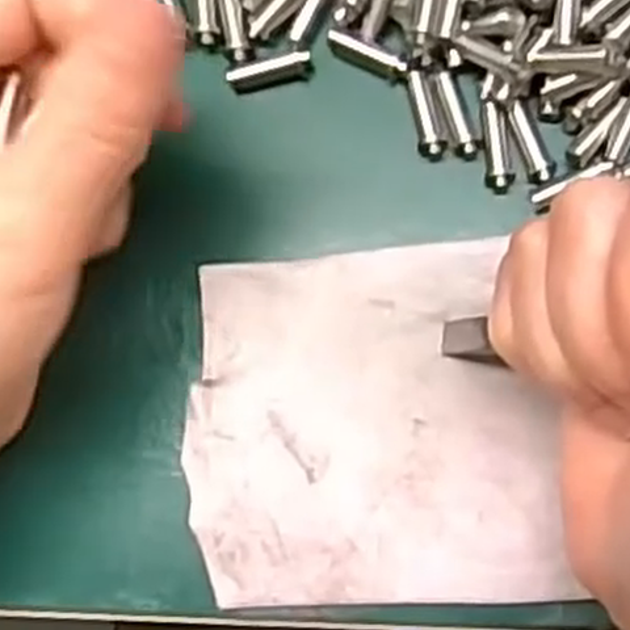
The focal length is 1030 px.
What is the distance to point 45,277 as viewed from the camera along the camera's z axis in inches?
8.34

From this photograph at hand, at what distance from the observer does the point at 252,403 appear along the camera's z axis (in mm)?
255

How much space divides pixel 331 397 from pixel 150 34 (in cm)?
9.4

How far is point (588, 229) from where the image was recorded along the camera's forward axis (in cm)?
17.5

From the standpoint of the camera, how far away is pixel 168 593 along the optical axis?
254 mm

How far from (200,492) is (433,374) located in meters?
0.063

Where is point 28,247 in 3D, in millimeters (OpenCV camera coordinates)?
(-53, -12, 207)

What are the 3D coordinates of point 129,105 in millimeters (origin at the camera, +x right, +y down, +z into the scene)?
(-33, -38, 203)

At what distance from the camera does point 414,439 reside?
24.8 cm

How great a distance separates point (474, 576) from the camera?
0.789 feet

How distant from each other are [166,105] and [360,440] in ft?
0.293

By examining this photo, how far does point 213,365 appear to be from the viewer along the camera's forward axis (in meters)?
0.259

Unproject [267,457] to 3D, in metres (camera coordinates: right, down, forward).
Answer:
(-0.011, 0.035, 0.252)

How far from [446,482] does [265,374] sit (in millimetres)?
52

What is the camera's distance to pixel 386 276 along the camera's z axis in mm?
255

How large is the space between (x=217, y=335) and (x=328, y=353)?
28mm

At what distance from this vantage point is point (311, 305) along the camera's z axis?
25.7 cm

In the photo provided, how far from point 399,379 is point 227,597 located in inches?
2.63
